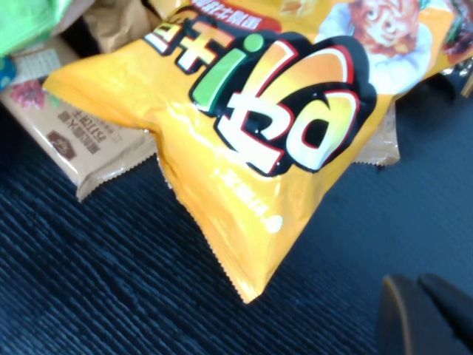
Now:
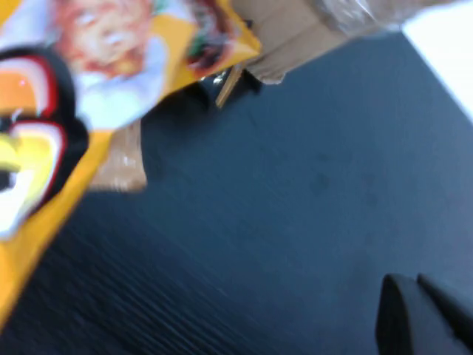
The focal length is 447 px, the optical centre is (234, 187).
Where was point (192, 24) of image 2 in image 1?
[453, 13]
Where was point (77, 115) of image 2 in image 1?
[369, 82]
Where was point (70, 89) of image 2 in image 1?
[365, 65]
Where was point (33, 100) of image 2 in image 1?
[341, 73]
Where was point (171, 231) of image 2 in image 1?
[421, 204]
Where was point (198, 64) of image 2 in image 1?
[454, 49]
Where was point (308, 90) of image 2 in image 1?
out of view
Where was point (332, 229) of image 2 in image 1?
out of view
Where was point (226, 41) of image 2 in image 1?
out of view
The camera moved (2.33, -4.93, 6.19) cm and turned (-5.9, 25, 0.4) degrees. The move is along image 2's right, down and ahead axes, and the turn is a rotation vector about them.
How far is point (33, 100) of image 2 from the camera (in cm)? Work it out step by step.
Match in image 1: (341, 73)
Lens distortion: small
Corrected for the turn = (341, 73) rotated by (5.9, -25, -0.4) degrees = (142, 23)
Parallax in x = 142 − 33 = 109 px
Pixels from centre = 142 − 234 = -92 px
Depth = (focal length × move right − pixels from centre × move ahead) / parallax = (447 × 2.33 − (-92) × 6.19) / 109 = (1041.51 − (-569.48)) / 109 = 1610.99 / 109 = 14.8 cm
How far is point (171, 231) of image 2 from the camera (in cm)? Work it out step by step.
Match in image 1: (421, 204)
Lens distortion: small
Corrected for the turn = (421, 204) rotated by (5.9, -25, -0.4) degrees = (216, 157)
Parallax in y = 157 − 231 = -74 px
Pixels from centre = 157 − 187 = -30 px
Depth = (focal length × move down − pixels from centre × move ahead) / parallax = (447 × (-4.93) − (-30) × 6.19) / (-74) = (-2203.71 − (-185.7)) / (-74) = -2018.01 / (-74) = 27.3 cm
